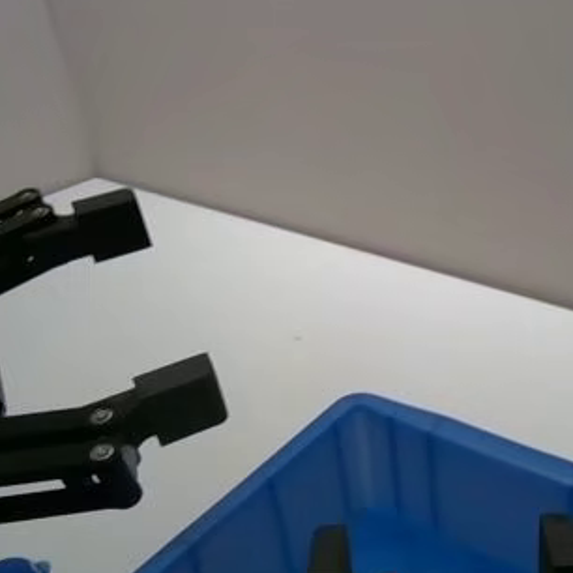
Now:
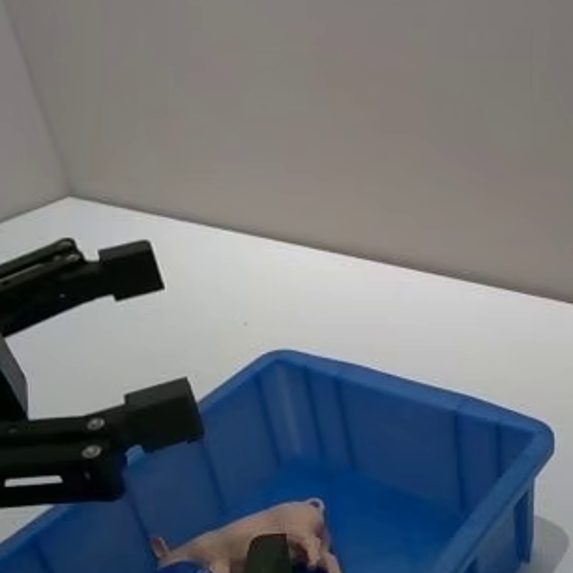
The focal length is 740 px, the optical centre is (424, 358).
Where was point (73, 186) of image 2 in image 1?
[100, 166]
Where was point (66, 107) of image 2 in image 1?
[98, 83]
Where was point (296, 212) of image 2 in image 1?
[349, 212]
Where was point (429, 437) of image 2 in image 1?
[535, 508]
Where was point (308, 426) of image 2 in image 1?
[386, 477]
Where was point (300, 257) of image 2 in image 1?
[352, 262]
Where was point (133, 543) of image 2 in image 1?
out of view
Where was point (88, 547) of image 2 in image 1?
out of view
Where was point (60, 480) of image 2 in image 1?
on the gripper
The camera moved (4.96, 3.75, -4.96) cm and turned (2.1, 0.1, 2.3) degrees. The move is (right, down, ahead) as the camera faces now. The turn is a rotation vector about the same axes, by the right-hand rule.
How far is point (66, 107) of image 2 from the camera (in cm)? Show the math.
In image 1: (98, 83)
Lens distortion: small
Corrected for the turn = (98, 83) rotated by (-2.1, -0.1, -2.3) degrees = (90, 126)
Parallax in x = 90 - 66 = 24 px
Pixels from centre = 90 - 424 = -334 px
Depth = (focal length · move right - pixels from centre · move ahead) / parallax = (740 · 4.96 - (-334) · (-4.96)) / 24 = (3670.4 - 1656.64) / 24 = 2013.76 / 24 = 83.9 cm
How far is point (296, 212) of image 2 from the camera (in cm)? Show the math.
In image 1: (349, 212)
Lens distortion: small
Corrected for the turn = (349, 212) rotated by (-2.1, -0.1, -2.3) degrees = (343, 243)
Parallax in x = 343 - 296 = 47 px
Pixels from centre = 343 - 424 = -81 px
Depth = (focal length · move right - pixels from centre · move ahead) / parallax = (740 · 4.96 - (-81) · (-4.96)) / 47 = (3670.4 - 401.76) / 47 = 3268.64 / 47 = 69.5 cm
